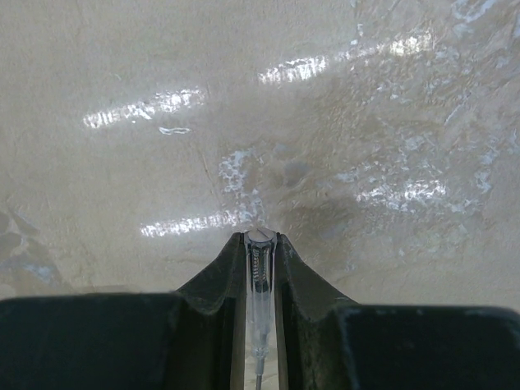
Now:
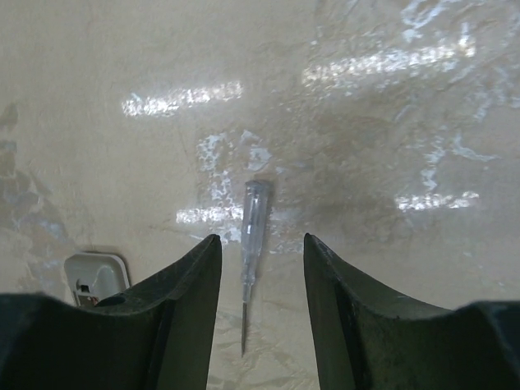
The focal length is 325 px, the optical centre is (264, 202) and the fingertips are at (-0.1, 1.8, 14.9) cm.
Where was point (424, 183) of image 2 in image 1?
[477, 186]
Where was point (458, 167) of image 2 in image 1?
[514, 166]
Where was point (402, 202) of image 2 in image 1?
[454, 207]
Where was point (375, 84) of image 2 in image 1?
[423, 85]
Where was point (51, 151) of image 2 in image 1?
[35, 183]
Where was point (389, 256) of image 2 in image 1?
[441, 265]
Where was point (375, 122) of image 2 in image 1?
[424, 125]
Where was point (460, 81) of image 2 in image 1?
[515, 77]
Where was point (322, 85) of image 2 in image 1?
[365, 89]
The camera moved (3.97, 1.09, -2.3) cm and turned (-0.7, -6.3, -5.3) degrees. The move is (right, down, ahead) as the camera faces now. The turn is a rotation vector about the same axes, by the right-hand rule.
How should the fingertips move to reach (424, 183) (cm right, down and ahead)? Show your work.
In image 1: (477, 186)
Lens distortion: small
With the camera's turn undone = (477, 186) rotated by (0.7, 6.3, 5.3) degrees = (533, 204)
Shift in x = 533 - 424 = 109 px
Pixels from centre = 533 - 264 = 269 px
Depth = (focal length × move right - pixels from centre × move ahead) / shift = (325 × 3.97 - 269 × (-2.3)) / 109 = (1290.25 - (-618.7)) / 109 = 1908.95 / 109 = 17.5 cm
Right of the camera = (x - centre x) × depth / focal length = (424 - 264) × 17.5 / 325 = 8.6 cm
Down from the camera = (y - centre y) × depth / focal length = (183 - 202) × 17.5 / 325 = -1.0 cm
Offset = (right, down, depth) - fingertips = (8.6, -1.0, 17.5) - (-0.1, 1.8, 14.9) = (8.7, -2.8, 2.6) cm
Is that point where the fingertips would close? no
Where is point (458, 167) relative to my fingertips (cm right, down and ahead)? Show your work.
In image 1: (514, 166)
Lens distortion: small
With the camera's turn undone = (514, 166) rotated by (0.7, 6.3, 5.3) degrees = (579, 186)
Shift in x = 579 - 458 = 121 px
Pixels from centre = 579 - 264 = 315 px
Depth = (focal length × move right - pixels from centre × move ahead) / shift = (325 × 3.97 - 315 × (-2.3)) / 121 = (1290.25 - (-724.5)) / 121 = 2014.75 / 121 = 16.7 cm
Right of the camera ≈ 10.2 cm
Down from the camera ≈ -1.8 cm
Offset = (right, down, depth) - fingertips = (10.2, -1.8, 16.7) - (-0.1, 1.8, 14.9) = (10.3, -3.6, 1.8) cm
Is that point where the fingertips would close? no
